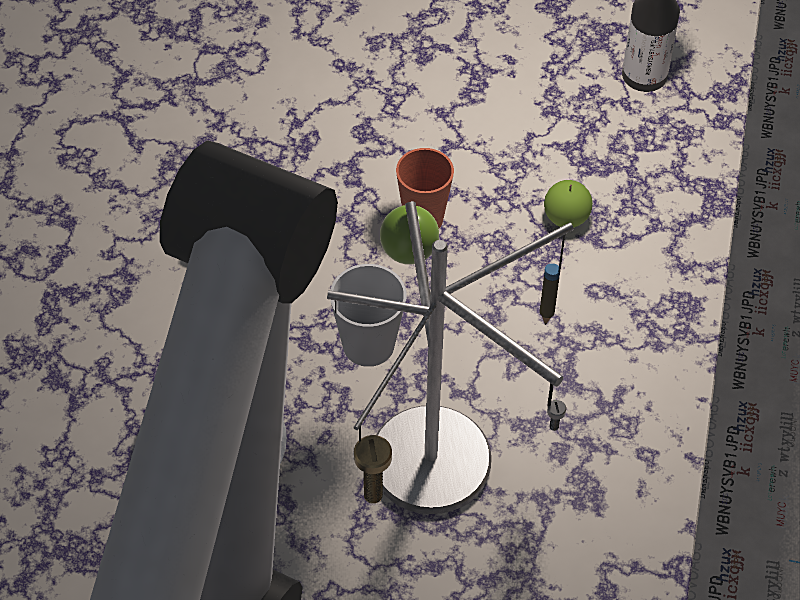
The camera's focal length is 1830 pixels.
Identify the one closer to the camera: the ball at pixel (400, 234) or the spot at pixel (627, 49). ball at pixel (400, 234)
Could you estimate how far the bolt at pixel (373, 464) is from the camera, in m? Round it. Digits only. 1.8
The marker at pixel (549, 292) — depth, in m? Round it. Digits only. 2.0
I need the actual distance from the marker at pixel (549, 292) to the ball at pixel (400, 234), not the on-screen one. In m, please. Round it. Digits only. 0.2
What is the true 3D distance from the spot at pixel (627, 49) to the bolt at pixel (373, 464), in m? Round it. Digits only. 0.9
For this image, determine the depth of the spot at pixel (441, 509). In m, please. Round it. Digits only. 2.1
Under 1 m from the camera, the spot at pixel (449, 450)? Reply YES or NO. NO
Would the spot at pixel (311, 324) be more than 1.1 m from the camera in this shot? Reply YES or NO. YES
